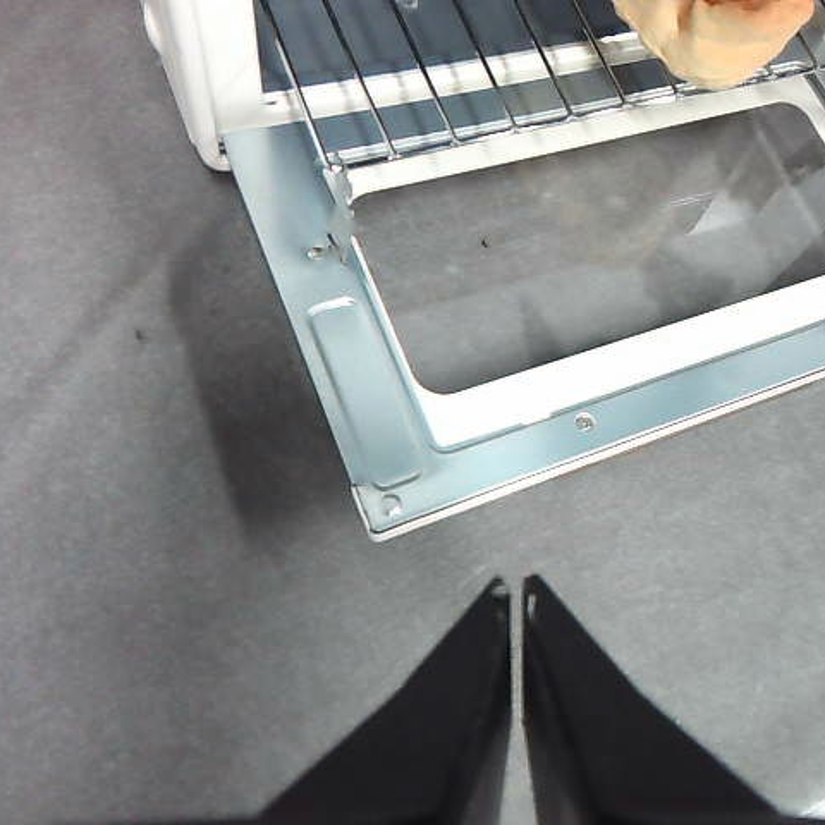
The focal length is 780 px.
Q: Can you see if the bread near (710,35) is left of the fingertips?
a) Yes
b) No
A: b)
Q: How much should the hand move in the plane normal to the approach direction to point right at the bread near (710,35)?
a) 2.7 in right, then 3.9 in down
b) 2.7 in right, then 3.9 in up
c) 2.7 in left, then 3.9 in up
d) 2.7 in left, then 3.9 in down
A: b)
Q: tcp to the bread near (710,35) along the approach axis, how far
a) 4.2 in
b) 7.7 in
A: b)
